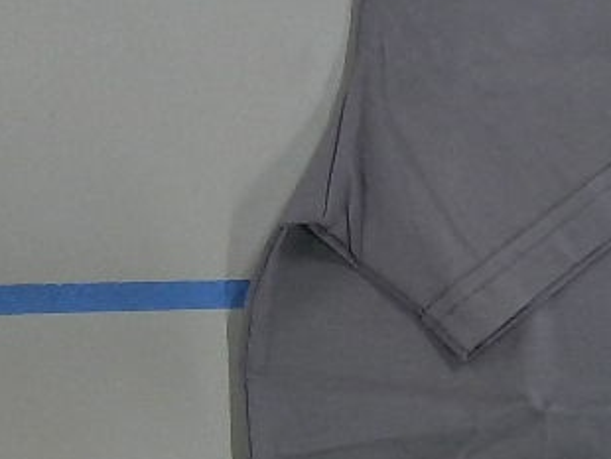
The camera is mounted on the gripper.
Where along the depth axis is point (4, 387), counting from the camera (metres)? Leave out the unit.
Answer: 0.309
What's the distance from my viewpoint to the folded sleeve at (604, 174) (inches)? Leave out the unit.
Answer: 13.6
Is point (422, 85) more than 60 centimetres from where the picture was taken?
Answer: no
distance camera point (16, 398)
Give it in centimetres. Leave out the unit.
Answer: 30.9
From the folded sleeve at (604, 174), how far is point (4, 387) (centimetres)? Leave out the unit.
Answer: 22.7
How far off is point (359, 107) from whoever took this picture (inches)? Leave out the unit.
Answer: 13.6
